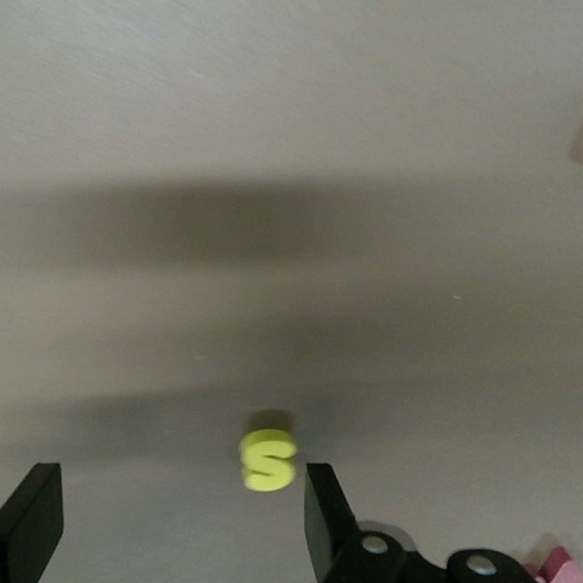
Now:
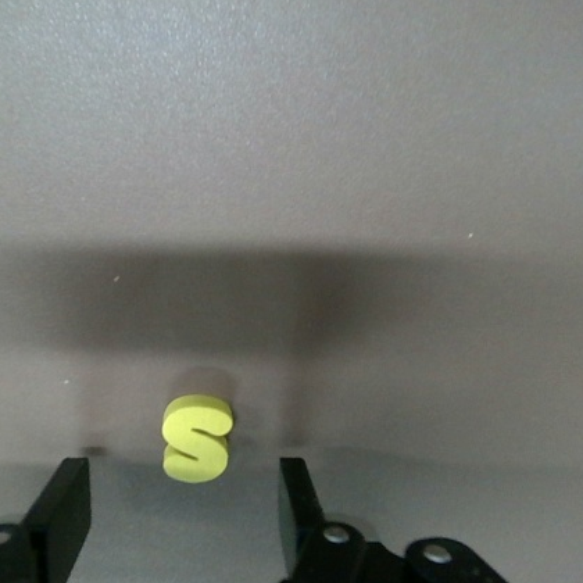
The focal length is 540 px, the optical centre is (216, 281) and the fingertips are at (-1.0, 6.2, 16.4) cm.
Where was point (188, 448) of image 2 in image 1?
[262, 468]
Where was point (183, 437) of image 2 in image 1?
[259, 461]
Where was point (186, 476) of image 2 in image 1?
[259, 487]
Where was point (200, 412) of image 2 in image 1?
[270, 444]
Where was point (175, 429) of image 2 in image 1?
[252, 456]
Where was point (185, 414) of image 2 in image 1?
[259, 446]
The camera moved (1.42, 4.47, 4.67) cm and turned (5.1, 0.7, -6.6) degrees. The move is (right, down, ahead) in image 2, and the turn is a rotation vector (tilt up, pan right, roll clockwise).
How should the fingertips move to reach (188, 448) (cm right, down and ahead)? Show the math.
In image 1: (262, 468)
Lens distortion: small
Without the rotation = (262, 468) rotated by (-5.1, -0.7, 6.6) degrees = (232, 527)
Shift in y = 527 - 448 = 79 px
Pixels from centre = 527 - 281 = 246 px
Depth = (focal length * move down - pixels from centre * move ahead) / shift = (540 * 4.47 - 246 * 4.67) / 79 = (2413.8 - 1148.82) / 79 = 1264.98 / 79 = 16.0 cm
Right of the camera = (x - centre x) * depth / focal length = (188 - 216) * 16.0 / 540 = -0.8 cm
Down from the camera = (y - centre y) * depth / focal length = (448 - 281) * 16.0 / 540 = 4.9 cm
Offset = (right, down, depth) - fingertips = (-0.8, 4.9, 16.0) - (-1.0, 6.2, 16.4) = (0.2, -1.3, -0.4) cm
Between the fingers? maybe
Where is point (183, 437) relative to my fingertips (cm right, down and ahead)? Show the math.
In image 1: (259, 461)
Lens distortion: small
Without the rotation = (259, 461) rotated by (-5.1, -0.7, 6.6) degrees = (229, 520)
Shift in y = 520 - 437 = 83 px
Pixels from centre = 520 - 281 = 239 px
Depth = (focal length * move down - pixels from centre * move ahead) / shift = (540 * 4.47 - 239 * 4.67) / 83 = (2413.8 - 1116.13) / 83 = 1297.67 / 83 = 15.6 cm
Right of the camera = (x - centre x) * depth / focal length = (183 - 216) * 15.6 / 540 = -1.0 cm
Down from the camera = (y - centre y) * depth / focal length = (437 - 281) * 15.6 / 540 = 4.5 cm
Offset = (right, down, depth) - fingertips = (-1.0, 4.5, 15.6) - (-1.0, 6.2, 16.4) = (0.0, -1.7, -0.8) cm
Between the fingers? maybe
